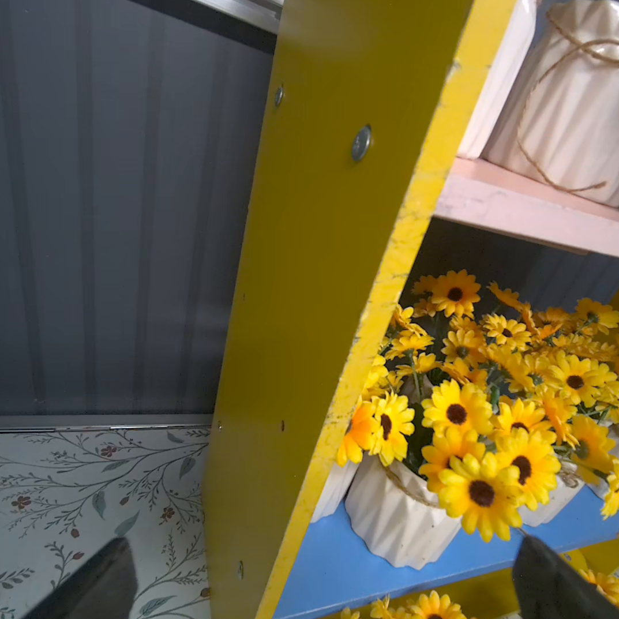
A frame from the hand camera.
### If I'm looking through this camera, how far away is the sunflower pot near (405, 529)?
About 28.1 centimeters from the camera.

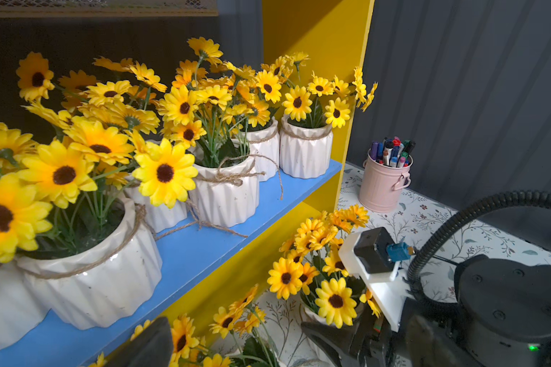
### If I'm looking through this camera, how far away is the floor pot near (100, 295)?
About 19.5 centimeters from the camera.

